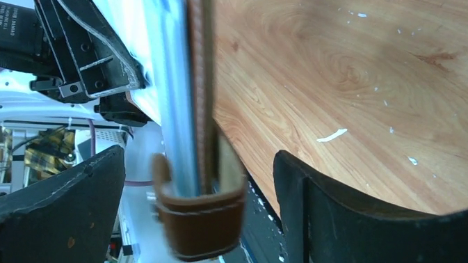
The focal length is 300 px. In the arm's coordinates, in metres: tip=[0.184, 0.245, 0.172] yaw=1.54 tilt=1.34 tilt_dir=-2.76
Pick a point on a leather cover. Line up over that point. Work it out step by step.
Leather cover: at (202, 219)
Where the gripper would land: (384, 162)
Error right in the picture ≈ 0.067 m, ignoring height (the point only appears left of the landing spot because of the viewpoint)
Error up in the picture ≈ -0.025 m
Picture right, in the arm's axes = (cos(yaw), sin(yaw)) = (cos(1.54), sin(1.54)) = (0.031, 1.000)
Picture up, in the arm's axes = (-sin(yaw), cos(yaw)) = (-1.000, 0.031)
Move = error right × picture right + error up × picture up = 0.067 × (0.031, 1.000) + (-0.025) × (-1.000, 0.031) = (0.027, 0.066) m
New position = tip + move = (0.184, 0.245) + (0.027, 0.066) = (0.211, 0.311) m
Length of the move = √(0.027² + 0.066²) = 0.071 m
Lined up to begin with (within 0.02 m)? 0.071 ≥ 0.02, so no
